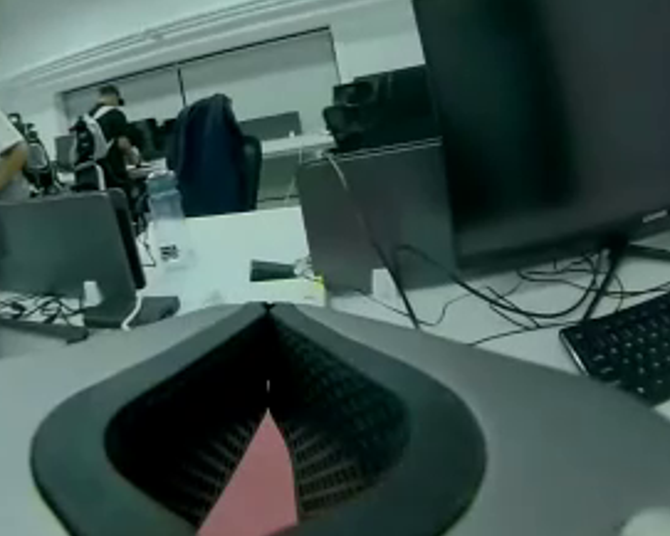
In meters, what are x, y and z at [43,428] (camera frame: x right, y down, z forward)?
(-0.043, 0.029, 0.051)

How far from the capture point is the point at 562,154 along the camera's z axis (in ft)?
1.460

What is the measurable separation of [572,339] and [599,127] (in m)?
0.265

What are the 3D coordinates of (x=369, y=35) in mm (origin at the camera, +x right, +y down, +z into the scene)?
(394, -2082, 2979)

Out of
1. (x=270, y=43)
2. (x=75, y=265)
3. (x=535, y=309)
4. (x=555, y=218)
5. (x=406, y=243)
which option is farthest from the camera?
(x=270, y=43)

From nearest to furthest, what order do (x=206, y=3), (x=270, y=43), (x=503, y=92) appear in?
(x=503, y=92) → (x=206, y=3) → (x=270, y=43)

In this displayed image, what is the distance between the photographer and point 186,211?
1.563 metres

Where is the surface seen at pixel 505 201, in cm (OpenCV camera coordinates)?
(22.2, -7.4, 47.4)

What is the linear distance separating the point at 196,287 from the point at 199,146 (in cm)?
86.5

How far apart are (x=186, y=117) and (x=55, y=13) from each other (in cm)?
356.8

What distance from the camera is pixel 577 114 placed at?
1.386ft

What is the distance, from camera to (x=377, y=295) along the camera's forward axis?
67.3 centimetres

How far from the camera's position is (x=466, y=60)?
40.2cm

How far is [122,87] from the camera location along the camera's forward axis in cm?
349.6

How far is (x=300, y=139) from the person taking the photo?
319.2cm

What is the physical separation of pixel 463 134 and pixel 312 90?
332.6cm

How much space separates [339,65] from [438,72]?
3.175m

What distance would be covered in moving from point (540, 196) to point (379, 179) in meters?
0.237

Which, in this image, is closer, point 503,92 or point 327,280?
point 503,92

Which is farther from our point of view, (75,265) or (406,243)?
(75,265)

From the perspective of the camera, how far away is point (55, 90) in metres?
3.311

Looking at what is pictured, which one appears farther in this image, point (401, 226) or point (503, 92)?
point (401, 226)

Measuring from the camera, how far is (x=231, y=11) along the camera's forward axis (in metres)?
2.510
